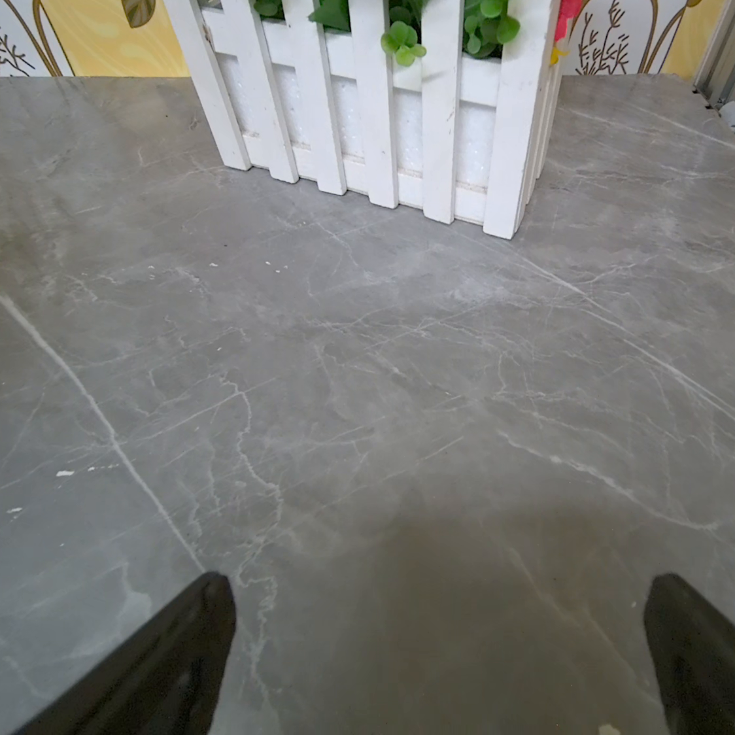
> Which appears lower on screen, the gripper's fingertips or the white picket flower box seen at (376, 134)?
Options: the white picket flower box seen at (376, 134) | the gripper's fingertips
the gripper's fingertips
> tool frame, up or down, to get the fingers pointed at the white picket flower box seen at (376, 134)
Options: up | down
up
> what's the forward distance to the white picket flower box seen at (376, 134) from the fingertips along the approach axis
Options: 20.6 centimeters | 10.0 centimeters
20.6 centimeters
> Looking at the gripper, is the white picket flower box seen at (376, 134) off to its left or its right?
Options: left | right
left
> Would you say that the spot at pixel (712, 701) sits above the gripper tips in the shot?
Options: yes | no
no
